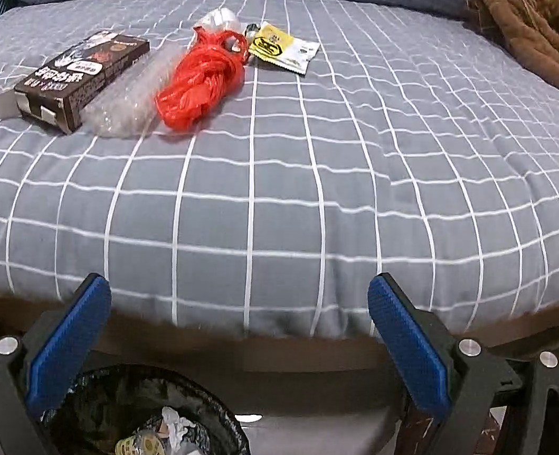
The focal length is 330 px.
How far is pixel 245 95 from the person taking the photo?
0.320 metres

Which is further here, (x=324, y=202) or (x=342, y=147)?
(x=342, y=147)

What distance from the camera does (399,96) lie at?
0.361 metres

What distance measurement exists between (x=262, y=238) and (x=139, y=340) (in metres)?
0.211

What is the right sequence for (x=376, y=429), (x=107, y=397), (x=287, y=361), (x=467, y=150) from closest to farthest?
(x=467, y=150) → (x=287, y=361) → (x=107, y=397) → (x=376, y=429)

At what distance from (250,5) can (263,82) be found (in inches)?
17.54

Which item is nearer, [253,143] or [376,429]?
[253,143]

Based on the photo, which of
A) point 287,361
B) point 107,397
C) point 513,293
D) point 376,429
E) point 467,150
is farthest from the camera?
point 376,429

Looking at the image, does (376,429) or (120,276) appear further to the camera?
(376,429)

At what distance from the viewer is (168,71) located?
284 mm

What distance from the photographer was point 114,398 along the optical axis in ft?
1.338

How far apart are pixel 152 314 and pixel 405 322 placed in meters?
0.179

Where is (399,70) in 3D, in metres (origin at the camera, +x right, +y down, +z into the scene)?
(0.180, -0.220, 0.411)

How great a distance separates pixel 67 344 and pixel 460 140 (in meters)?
0.376

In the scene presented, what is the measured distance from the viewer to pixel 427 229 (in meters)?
0.239

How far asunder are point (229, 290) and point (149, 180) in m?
0.099

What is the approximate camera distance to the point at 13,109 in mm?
254

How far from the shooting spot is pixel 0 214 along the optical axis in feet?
0.645

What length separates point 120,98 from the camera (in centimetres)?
24.6

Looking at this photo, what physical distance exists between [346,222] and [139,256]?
0.144 meters

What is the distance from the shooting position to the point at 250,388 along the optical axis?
60.7cm

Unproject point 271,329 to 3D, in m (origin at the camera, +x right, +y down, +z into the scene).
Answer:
(-0.004, 0.072, 0.222)

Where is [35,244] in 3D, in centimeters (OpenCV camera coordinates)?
(-18.3, 1.9, 19.7)
